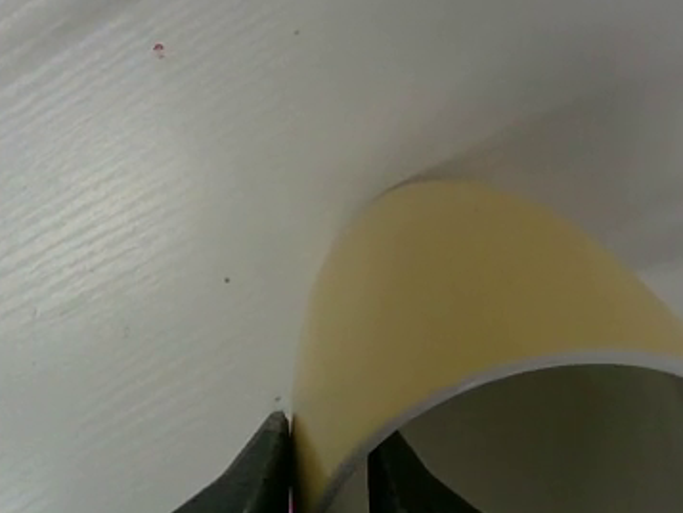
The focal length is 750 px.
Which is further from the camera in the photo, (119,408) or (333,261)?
(119,408)

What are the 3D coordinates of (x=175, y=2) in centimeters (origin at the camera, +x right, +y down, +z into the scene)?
(-3.7, -5.6, 17.0)

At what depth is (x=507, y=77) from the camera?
184 mm

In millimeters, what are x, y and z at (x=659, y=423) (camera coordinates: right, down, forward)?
(66, 35, 153)

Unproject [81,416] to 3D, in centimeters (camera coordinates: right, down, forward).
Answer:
(-7.6, 4.7, 21.4)

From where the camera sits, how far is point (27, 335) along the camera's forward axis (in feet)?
0.66

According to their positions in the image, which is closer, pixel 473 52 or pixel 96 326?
pixel 473 52

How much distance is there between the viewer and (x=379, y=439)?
0.10 metres

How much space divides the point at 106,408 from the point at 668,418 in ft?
0.49

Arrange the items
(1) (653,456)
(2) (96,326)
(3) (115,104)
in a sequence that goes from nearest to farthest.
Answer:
(1) (653,456)
(3) (115,104)
(2) (96,326)

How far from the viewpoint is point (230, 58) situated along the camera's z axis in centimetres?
17.6

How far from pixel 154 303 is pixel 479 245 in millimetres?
96

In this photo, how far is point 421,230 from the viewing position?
16.0 centimetres

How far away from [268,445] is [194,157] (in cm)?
8.7

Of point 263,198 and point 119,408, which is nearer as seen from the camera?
point 263,198

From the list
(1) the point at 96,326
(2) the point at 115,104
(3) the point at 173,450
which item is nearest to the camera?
(2) the point at 115,104

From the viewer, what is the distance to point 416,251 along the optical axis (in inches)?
5.88

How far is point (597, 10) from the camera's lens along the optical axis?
0.18 meters

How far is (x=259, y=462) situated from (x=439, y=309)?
0.124 feet

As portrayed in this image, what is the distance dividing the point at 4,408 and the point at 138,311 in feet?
0.17

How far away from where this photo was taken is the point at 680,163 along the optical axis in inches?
7.79

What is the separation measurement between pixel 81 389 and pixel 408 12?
0.438 feet

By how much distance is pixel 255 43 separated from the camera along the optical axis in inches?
6.88
